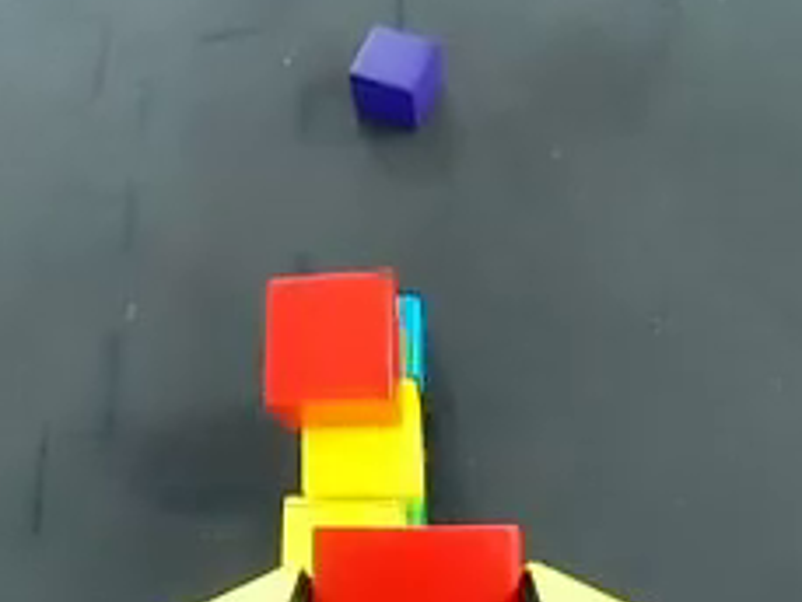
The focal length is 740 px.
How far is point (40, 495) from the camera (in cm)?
27.7
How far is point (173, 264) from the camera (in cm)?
31.5
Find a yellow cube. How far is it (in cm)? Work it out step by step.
Location: (351, 463)
Edges: (302, 441), (422, 441)
Span in the image = 422 − 302 = 120 px
True span ≈ 3.1 cm
Depth = focal length × true span ÷ span in the image = 740 × 3.1 ÷ 120 = 19.1 cm
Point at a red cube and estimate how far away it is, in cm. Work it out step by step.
Location: (334, 330)
Edges: (269, 353), (402, 346)
Span in the image = √((402 − 269)² + (353 − 346)²) = 133 px
True span ≈ 3.1 cm
Depth = focal length × true span ÷ span in the image = 740 × 3.1 ÷ 133 = 17.2 cm
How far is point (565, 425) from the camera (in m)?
0.28
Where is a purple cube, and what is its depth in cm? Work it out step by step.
Location: (397, 68)
Edges: (384, 124), (407, 32)
Span in the image = √((407 − 384)² + (124 − 32)²) = 95 px
True span ≈ 4.3 cm
Depth = focal length × true span ÷ span in the image = 740 × 4.3 ÷ 95 = 33.5 cm
